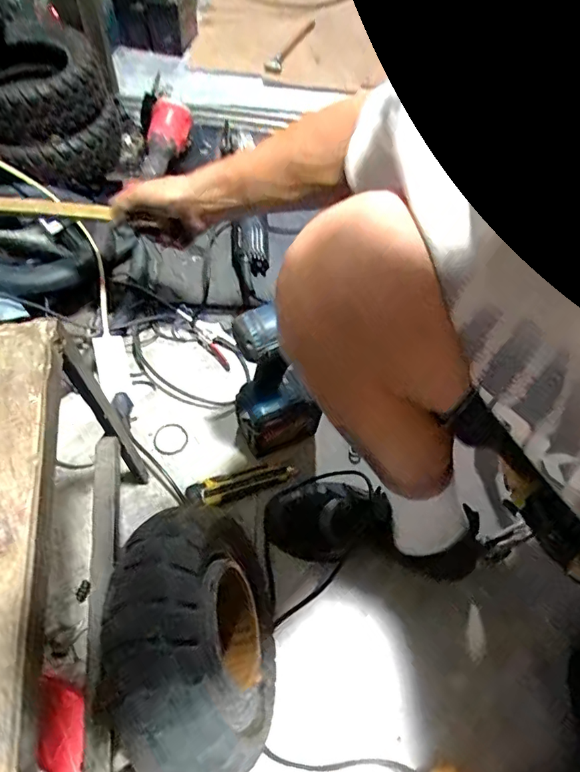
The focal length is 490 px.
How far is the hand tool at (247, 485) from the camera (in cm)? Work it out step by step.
Edges: (187, 500), (296, 471)
Physical size across the view ≈ 16.3 cm
Size in the image = √((296 - 187)² + (500 - 471)²) = 113 px
Depth = focal length · physical size / size in the image = 490 · 16.3 / 113 = 70.7 cm
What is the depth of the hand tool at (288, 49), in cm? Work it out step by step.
Edges: (265, 71), (315, 22)
Physical size across the view ≈ 18.0 cm
Size in the image = √((315 - 265)² + (71 - 22)²) = 70 px
Depth = focal length · physical size / size in the image = 490 · 18.0 / 70 = 126.0 cm
